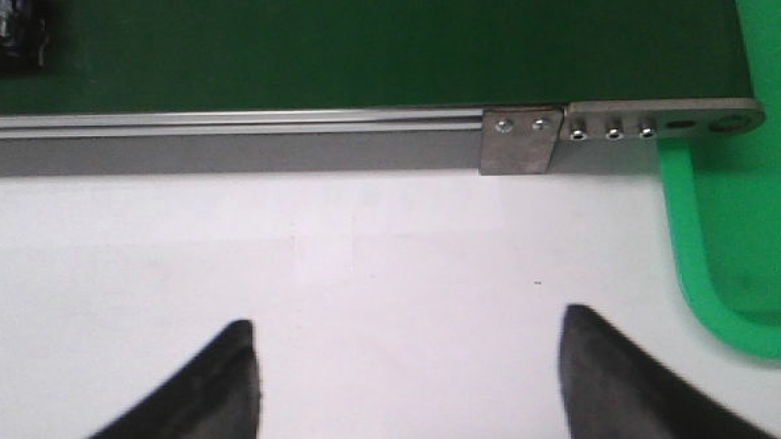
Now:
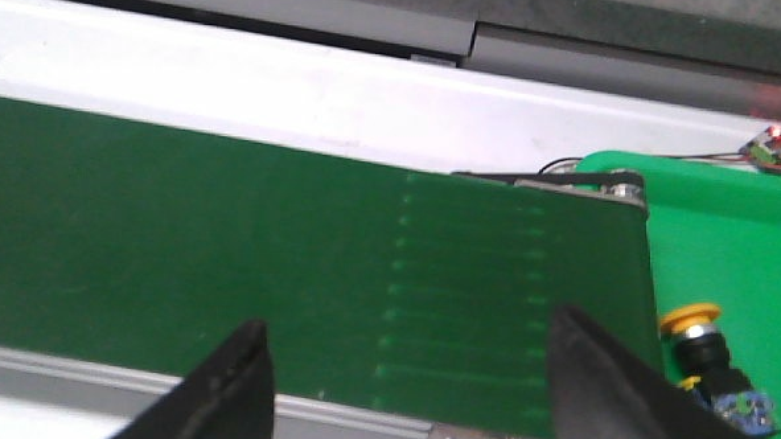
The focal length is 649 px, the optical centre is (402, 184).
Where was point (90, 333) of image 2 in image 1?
[110, 87]
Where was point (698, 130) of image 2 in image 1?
out of view
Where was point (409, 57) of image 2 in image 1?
out of view
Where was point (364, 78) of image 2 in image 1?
out of view
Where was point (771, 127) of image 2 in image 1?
out of view
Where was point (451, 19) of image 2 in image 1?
out of view
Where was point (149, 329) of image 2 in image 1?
[169, 72]
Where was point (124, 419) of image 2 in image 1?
[181, 177]
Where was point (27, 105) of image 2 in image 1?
out of view
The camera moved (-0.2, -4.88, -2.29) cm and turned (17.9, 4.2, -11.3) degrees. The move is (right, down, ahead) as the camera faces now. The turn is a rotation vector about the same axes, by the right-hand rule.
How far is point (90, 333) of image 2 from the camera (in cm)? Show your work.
In image 1: (110, 87)
Lens distortion: small
With the camera's turn undone = (110, 87) rotated by (-17.9, -4.2, 11.3) degrees = (60, 228)
Disparity in y = 228 - 333 = -105 px
Pixels from centre = 228 - 184 = 44 px
Depth = (focal length · move down - pixels from centre · move ahead) / disparity = (649 · (-4.88) - 44 · (-2.29)) / (-105) = (-3167.12 - (-100.76)) / (-105) = -3066.36 / (-105) = 29.2 cm
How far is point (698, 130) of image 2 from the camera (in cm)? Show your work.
In image 1: out of view, so can't triangulate
Estimated depth ≈ 52.6 cm
